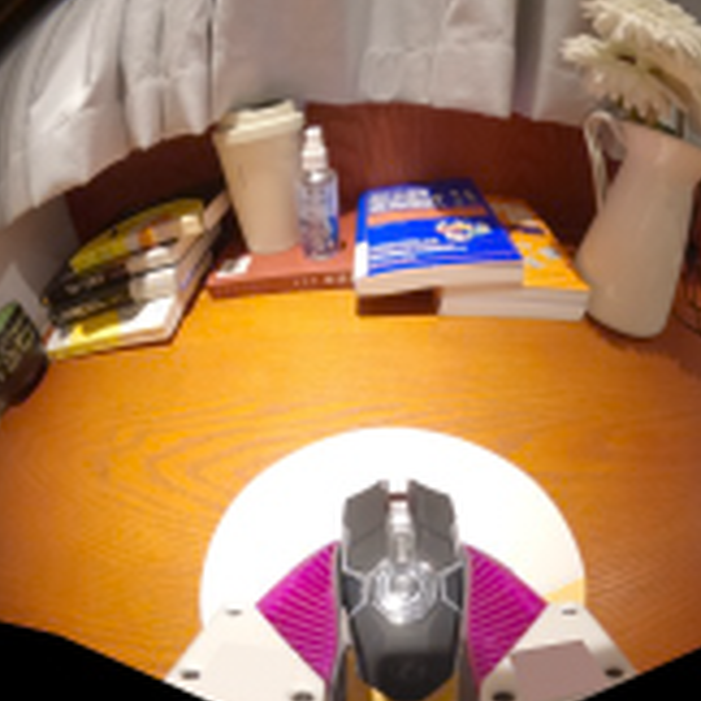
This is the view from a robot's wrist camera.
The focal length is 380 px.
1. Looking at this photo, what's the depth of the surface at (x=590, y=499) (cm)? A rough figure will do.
About 20 cm.
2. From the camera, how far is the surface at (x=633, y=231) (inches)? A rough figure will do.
About 10 in.
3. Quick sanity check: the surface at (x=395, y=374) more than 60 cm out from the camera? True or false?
False.
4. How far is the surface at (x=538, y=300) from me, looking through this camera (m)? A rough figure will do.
About 0.32 m.
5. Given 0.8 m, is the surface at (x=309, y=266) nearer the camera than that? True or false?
True.
